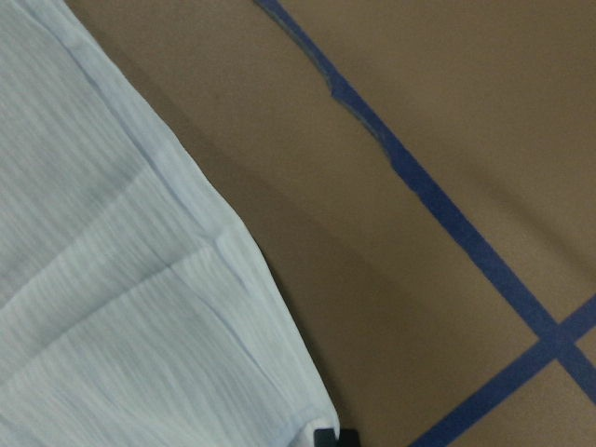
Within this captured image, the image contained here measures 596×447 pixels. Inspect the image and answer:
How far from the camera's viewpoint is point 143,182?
0.194 metres

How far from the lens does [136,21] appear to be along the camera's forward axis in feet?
0.652

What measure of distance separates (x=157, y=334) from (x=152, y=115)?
0.323ft

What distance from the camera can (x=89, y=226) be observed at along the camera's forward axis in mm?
196

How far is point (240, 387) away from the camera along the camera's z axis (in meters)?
0.189

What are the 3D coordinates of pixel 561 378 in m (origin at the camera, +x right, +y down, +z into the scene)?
(0.111, 0.066, 0.182)

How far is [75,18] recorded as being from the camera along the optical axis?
0.651 ft

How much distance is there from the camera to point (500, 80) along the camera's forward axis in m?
0.186

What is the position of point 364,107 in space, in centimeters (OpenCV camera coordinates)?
(2.9, -5.1, 19.0)

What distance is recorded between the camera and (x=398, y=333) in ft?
0.615

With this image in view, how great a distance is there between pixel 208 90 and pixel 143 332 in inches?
4.45

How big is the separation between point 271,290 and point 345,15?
126 millimetres

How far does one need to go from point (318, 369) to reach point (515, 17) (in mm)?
176

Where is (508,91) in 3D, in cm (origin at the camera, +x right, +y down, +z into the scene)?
(9.1, -5.6, 18.6)

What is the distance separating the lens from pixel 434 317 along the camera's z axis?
18.6cm

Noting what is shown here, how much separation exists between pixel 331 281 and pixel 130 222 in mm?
94

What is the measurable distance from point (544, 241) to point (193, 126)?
16.2cm

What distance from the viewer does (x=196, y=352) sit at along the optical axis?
0.191m
